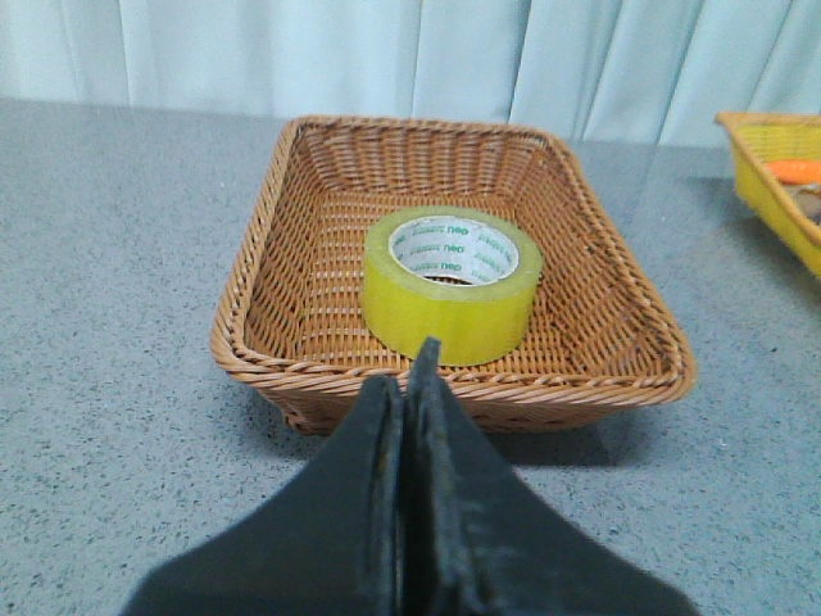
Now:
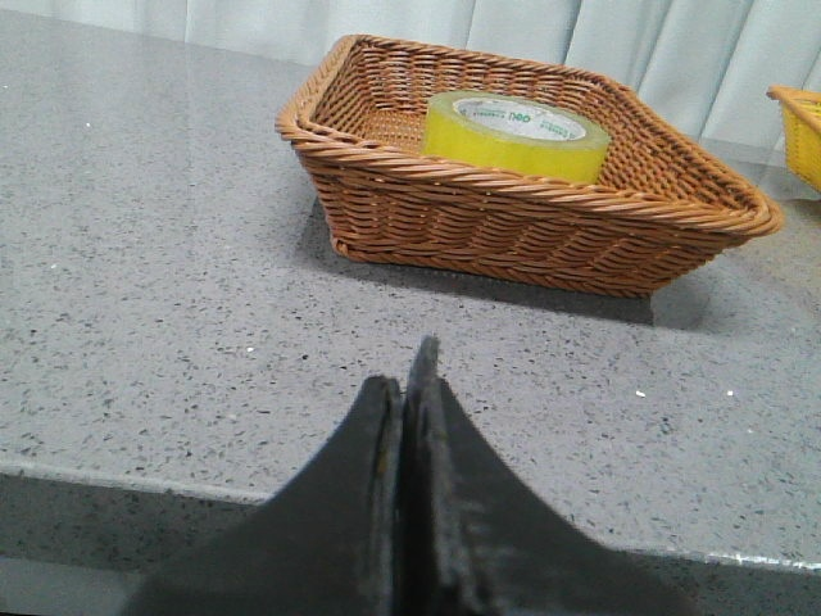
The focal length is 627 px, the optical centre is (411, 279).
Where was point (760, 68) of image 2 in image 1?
[710, 74]
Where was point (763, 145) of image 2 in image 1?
[720, 147]
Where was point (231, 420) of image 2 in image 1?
out of view
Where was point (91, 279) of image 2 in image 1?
[58, 519]
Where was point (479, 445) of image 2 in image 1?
on the gripper
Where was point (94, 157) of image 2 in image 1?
[49, 327]
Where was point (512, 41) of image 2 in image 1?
[459, 74]
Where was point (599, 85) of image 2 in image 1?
[543, 144]
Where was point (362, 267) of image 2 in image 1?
[312, 441]
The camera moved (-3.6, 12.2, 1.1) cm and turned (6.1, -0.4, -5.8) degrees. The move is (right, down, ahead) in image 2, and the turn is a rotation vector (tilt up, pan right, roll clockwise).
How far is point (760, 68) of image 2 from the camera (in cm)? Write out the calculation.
In image 1: (710, 74)
Lens distortion: small
Without the rotation = (710, 74) rotated by (-6.1, 0.4, 5.8) degrees = (723, 175)
Shift in y = 175 − 68 = 107 px
Pixels from centre = 175 − 279 = -104 px
Depth = (focal length × move down − pixels from centre × move ahead) / shift = (627 × 12.2 − (-104) × 1.1) / 107 = (7649.4 − (-114.4)) / 107 = 7763.8 / 107 = 72.6 cm
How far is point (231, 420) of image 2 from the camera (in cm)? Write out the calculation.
In image 1: out of view, so can't triangulate
Depth by eye ≈ 20.8 cm
